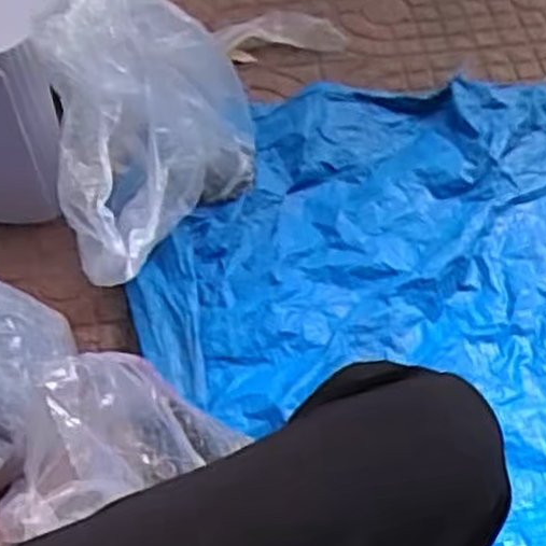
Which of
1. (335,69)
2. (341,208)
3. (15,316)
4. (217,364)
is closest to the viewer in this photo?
(15,316)

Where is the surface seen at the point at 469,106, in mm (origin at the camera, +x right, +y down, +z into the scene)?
(279, -237, 1196)

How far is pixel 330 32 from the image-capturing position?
51.84 inches

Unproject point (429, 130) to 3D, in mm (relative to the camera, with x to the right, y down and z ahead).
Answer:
(224, -204, 1207)

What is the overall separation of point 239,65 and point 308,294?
0.475 m

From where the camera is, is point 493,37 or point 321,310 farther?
point 493,37

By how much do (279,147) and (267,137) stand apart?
3.0 cm

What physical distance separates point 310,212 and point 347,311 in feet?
0.573

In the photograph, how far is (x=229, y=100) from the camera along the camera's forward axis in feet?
3.801

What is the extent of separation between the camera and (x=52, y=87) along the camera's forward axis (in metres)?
0.941

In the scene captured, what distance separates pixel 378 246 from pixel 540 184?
0.823 ft

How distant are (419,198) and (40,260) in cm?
50.0

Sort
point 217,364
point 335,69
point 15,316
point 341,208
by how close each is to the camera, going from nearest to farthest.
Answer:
point 15,316
point 217,364
point 341,208
point 335,69

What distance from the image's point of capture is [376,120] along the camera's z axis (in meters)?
1.200

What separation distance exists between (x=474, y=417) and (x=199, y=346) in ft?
1.823

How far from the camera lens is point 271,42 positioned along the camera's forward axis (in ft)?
4.370

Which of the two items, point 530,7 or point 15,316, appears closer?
point 15,316

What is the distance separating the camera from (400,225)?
3.588 ft

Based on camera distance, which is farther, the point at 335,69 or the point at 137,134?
the point at 335,69

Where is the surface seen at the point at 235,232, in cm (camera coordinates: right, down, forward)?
(-4.9, -5.3, 109.2)

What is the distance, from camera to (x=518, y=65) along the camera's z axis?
1326 mm

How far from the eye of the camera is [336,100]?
47.12 inches

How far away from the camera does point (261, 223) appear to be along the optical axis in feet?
3.650
